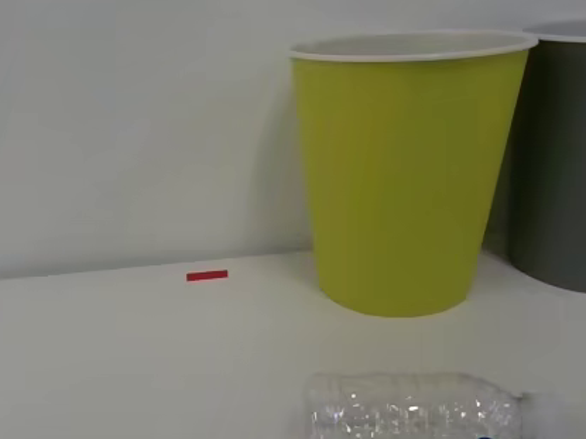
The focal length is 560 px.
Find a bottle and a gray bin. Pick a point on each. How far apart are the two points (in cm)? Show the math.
Bottle: pixel (444, 422), depth ≈ 34.1 cm
Gray bin: pixel (562, 131), depth ≈ 48.4 cm
Gap across the image ≈ 26.9 cm
Depth gap = 48.4 - 34.1 = 14.3 cm
Distance = √(gap across the image² + depth gap²) = √(26.9² + 14.3²) = 30.5 cm
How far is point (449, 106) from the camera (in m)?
0.407
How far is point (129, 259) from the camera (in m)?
0.650
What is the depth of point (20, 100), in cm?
56.3
